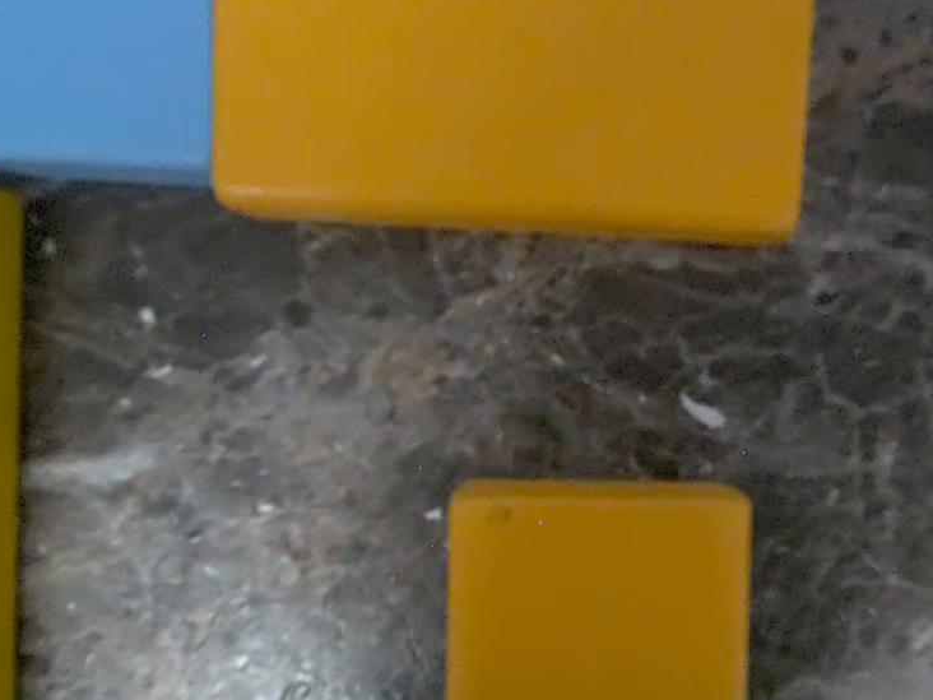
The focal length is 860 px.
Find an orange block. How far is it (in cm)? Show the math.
Location: (482, 68)
Endpoints: (215, 50), (807, 82)
Size in pixels = sqrt((807 - 215)**2 + (82 - 50)**2) = 593 px
Real size ~ 6.0 cm
Distance from the camera = focal length * real size / size in pixels = 860 * 6.0 / 593 = 8.7 cm
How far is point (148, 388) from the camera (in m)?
0.10
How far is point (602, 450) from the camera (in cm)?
10.6
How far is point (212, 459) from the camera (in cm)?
10.4
